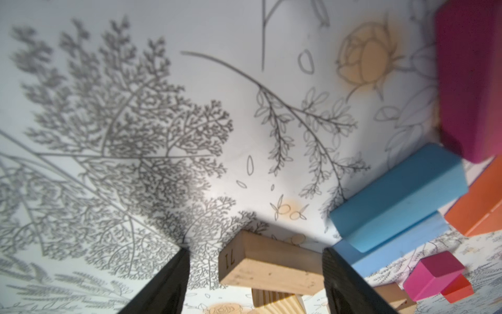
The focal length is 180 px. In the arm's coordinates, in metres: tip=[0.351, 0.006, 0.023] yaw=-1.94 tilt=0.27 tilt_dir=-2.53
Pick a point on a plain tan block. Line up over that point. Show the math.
Plain tan block: pixel (260, 263)
Going straight down, the gripper lands at: (253, 255)
Offset right in the image ≈ 0.002 m
Offset up in the image ≈ 0.007 m (measured in the arm's xy plane; from this camera angle, the point appears below the landing spot)
Image right, in the arm's axes = (cos(yaw), sin(yaw)) = (cos(-1.94), sin(-1.94)) = (-0.361, -0.933)
Image up, in the arm's axes = (-sin(yaw), cos(yaw)) = (0.933, -0.361)
Move = offset right × image right + offset up × image up = 0.002 × (-0.361, -0.933) + 0.007 × (0.933, -0.361) = (0.006, -0.004) m
Target = tip + move = (0.351, 0.006) + (0.006, -0.004) = (0.357, 0.002) m
Length of the move = √(0.006² + (-0.004)²) = 0.007 m
Lined up already (within 0.02 m)? 0.007 < 0.02, so yes
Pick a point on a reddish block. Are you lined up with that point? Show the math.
Reddish block: pixel (436, 270)
Going straight down, the gripper lands at: (253, 255)
Offset right in the image ≈ 0.159 m
Offset up in the image ≈ -0.069 m
Image right, in the arm's axes = (cos(yaw), sin(yaw)) = (cos(-1.94), sin(-1.94)) = (-0.361, -0.933)
Image up, in the arm's axes = (-sin(yaw), cos(yaw)) = (0.933, -0.361)
Move = offset right × image right + offset up × image up = 0.159 × (-0.361, -0.933) + (-0.069) × (0.933, -0.361) = (-0.122, -0.123) m
Target = tip + move = (0.351, 0.006) + (-0.122, -0.123) = (0.229, -0.117) m
Length of the move = √((-0.122)² + (-0.123)²) = 0.173 m
Lined up (within 0.02 m)? 0.173 ≥ 0.02, so no
